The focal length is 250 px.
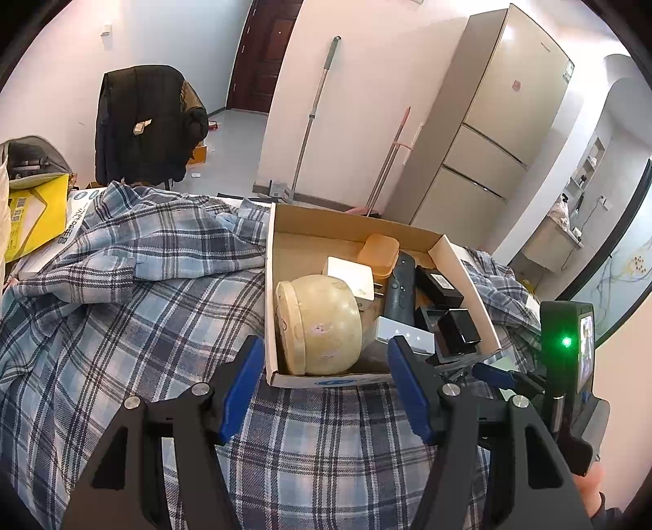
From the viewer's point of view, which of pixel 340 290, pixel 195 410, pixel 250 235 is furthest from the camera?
pixel 250 235

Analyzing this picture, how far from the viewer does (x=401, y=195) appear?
59.89 inches

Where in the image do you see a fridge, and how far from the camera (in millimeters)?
[501,122], 825 millimeters

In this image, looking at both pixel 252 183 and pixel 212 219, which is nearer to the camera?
pixel 212 219

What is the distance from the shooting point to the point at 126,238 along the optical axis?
0.20 meters

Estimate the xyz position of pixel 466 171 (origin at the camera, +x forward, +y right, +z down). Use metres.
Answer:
(1.054, 0.720, -0.532)

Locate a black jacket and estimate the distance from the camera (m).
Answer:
[147, 122], 0.803 m

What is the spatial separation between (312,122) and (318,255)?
1.39 m

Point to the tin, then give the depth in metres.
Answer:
(322,322), 0.147 metres

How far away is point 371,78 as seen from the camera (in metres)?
1.11

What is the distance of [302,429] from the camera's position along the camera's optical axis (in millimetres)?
159

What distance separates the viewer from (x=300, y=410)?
16.9 cm

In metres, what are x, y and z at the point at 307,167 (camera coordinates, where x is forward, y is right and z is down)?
(1.550, -0.121, -0.710)

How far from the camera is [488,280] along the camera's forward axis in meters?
0.34

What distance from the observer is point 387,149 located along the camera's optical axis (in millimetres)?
1438

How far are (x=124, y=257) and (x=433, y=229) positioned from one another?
143.7 centimetres

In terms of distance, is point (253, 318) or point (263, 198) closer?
point (253, 318)

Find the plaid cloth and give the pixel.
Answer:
[122,310]

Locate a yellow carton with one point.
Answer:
[35,216]

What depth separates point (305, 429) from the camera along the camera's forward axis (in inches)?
6.26

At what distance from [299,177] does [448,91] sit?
1.13 metres

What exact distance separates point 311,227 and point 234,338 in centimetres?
16.0
